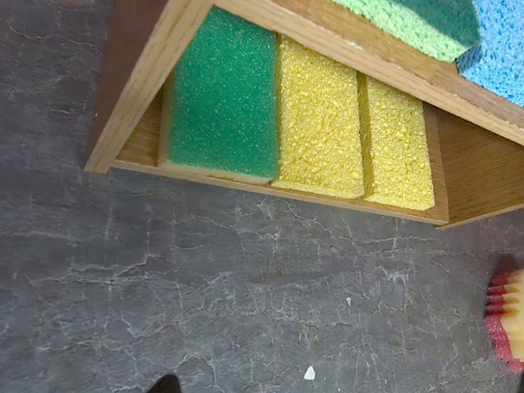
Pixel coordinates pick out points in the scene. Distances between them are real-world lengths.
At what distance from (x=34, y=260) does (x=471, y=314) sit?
369mm

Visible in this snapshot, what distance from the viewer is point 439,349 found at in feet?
1.16

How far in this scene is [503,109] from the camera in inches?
7.29

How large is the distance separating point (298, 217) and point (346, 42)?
0.19 m

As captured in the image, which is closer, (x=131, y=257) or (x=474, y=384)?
(x=131, y=257)

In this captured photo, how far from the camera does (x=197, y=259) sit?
0.28 meters

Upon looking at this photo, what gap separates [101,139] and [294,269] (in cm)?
15.6

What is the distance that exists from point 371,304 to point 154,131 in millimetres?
209

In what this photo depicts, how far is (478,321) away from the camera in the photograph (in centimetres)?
39.1

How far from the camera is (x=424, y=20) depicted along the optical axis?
143 mm

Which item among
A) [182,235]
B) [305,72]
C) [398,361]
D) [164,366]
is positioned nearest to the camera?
[164,366]

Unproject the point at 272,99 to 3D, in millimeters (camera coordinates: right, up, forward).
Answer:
(9, 64, 285)

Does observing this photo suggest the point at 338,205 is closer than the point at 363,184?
No

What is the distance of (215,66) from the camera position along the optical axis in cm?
26.8

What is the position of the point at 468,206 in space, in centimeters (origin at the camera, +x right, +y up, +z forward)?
(20.3, -1.0, 36.5)

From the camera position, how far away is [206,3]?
12.4 centimetres

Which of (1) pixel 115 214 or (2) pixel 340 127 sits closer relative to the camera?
(1) pixel 115 214

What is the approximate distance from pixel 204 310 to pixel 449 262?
0.26 metres

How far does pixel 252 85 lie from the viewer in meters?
0.28

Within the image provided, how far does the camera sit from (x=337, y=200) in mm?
321

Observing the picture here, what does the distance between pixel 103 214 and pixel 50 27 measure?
0.11 metres

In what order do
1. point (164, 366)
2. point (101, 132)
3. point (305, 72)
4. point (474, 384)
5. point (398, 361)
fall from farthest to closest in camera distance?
point (474, 384) > point (398, 361) > point (305, 72) > point (164, 366) > point (101, 132)

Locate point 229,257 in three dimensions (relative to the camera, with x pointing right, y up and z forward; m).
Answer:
(-0.018, -0.038, 0.286)
